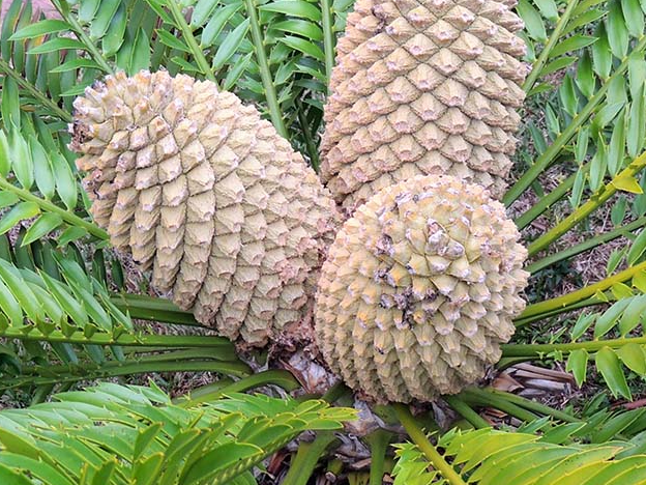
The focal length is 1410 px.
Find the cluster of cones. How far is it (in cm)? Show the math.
Location: (373, 171)
Opposite edges: (144, 269), (522, 100)
Size in pixels = √((522 − 144)² + (269 − 100)²) = 414 px
Real size ≈ 44.9 cm
Distance from the camera = focal length × real size / size in pixels = 1410 × 44.9 / 414 = 152.9 cm
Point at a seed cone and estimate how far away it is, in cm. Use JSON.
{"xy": [427, 69], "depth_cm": 157.8}
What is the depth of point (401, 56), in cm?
157.7
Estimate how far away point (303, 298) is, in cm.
161.5
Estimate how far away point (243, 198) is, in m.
1.51
